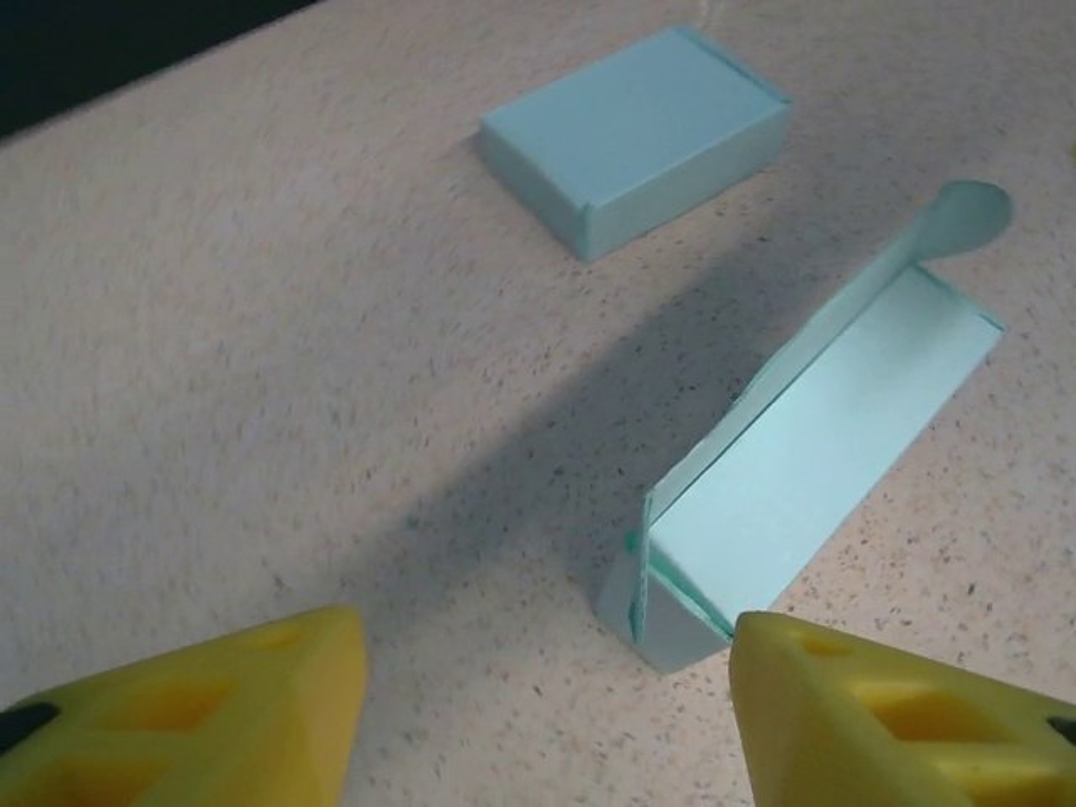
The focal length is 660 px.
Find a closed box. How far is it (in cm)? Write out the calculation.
Location: (636, 138)
Endpoints: (518, 197), (758, 77)
Apparent span = sqrt((758 - 518)^2 + (197 - 77)^2) = 268 px
Physical span ≈ 16.2 cm
Distance from the camera = focal length * physical span / apparent span = 660 * 16.2 / 268 = 39.9 cm
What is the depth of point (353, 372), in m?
0.347
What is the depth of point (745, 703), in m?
0.089
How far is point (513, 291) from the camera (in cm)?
37.0
